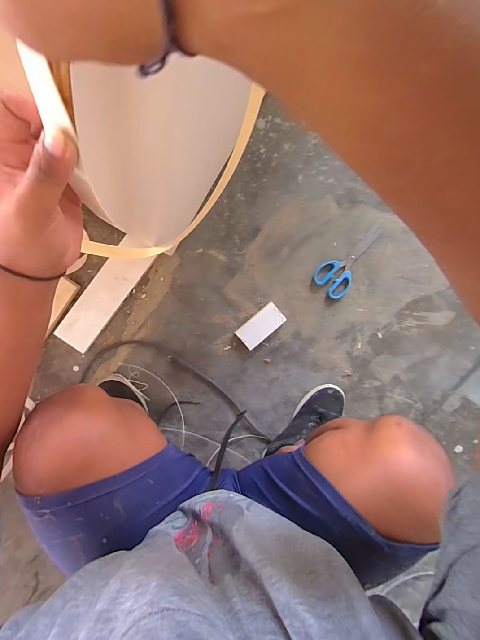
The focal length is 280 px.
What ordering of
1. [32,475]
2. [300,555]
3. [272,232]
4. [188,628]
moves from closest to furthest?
1. [188,628]
2. [300,555]
3. [32,475]
4. [272,232]

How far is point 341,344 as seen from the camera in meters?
0.683

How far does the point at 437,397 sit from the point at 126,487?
0.762 m

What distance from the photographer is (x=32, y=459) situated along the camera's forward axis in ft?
0.867

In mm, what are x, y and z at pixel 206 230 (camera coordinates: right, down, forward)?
(-73, -195, 610)

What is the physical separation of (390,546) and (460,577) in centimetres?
16.3

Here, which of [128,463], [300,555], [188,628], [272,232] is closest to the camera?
[188,628]

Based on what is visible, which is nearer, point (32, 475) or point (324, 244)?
point (32, 475)

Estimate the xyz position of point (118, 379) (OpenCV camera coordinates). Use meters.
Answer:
(-0.271, 0.133, 0.626)

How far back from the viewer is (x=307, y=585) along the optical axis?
0.677 ft

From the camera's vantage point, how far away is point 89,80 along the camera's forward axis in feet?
0.524

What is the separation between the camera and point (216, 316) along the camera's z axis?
0.645 metres

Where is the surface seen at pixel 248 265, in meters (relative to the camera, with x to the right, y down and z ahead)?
(0.020, -0.122, 0.632)

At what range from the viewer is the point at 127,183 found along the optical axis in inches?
10.06

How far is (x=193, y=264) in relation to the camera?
0.624 metres

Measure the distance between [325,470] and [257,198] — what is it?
530 mm

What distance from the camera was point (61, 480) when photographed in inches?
10.29

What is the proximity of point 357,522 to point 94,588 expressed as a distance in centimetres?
24.6

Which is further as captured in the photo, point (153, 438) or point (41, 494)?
point (153, 438)

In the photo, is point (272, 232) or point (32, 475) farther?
point (272, 232)

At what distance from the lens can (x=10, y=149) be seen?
18.6cm

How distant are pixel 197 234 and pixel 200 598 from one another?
1.861ft

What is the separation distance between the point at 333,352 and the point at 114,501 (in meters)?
0.545
